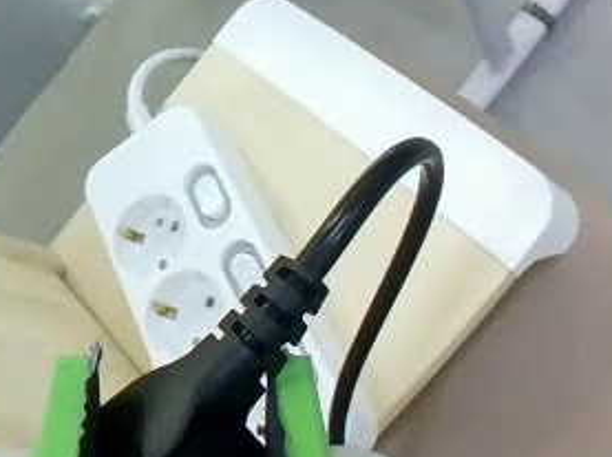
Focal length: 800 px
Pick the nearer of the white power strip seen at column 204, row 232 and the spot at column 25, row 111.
The white power strip seen at column 204, row 232.
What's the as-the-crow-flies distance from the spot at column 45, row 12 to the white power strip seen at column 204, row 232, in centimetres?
186.8 cm.
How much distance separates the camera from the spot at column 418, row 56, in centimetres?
147.3 cm.
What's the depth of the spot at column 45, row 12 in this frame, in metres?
2.000 m.
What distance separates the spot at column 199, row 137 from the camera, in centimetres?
35.8 cm.
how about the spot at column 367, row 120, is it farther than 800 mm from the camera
No.
